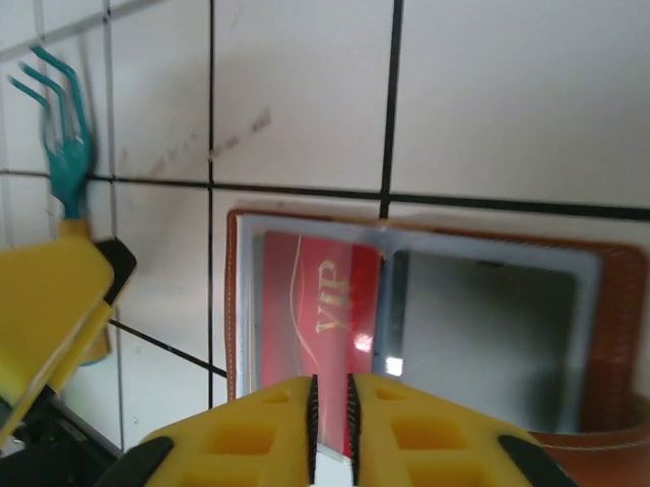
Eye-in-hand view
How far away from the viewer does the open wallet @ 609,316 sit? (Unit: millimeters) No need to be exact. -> 110 mm
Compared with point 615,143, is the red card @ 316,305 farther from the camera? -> Yes
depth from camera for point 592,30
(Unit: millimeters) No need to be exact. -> 109 mm
